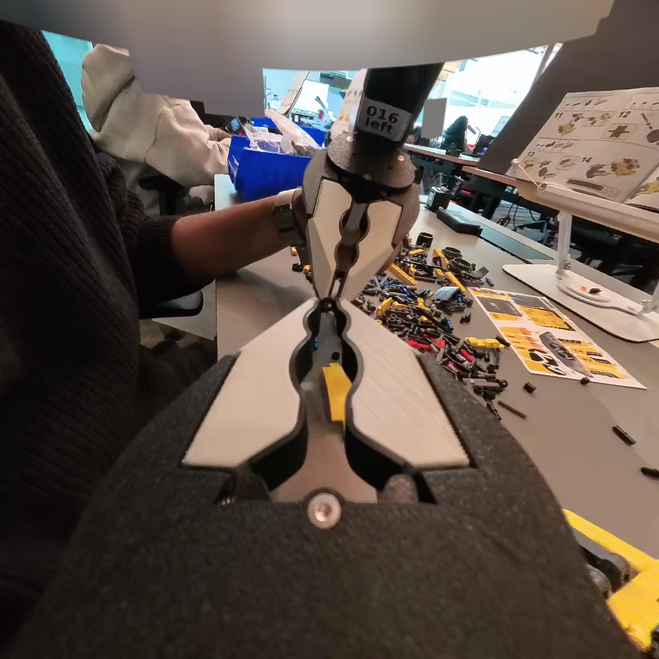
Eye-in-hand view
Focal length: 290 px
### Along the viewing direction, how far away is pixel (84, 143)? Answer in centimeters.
The depth is 20.1 centimeters.

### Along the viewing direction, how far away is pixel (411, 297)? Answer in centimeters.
The depth is 38.2 centimeters.

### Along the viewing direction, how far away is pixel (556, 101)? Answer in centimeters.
The depth is 45.4 centimeters.

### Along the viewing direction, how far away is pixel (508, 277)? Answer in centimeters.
The depth is 50.0 centimeters.

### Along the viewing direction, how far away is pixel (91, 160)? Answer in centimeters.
The depth is 20.8 centimeters.

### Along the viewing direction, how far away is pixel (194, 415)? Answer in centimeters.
The depth is 7.5 centimeters.

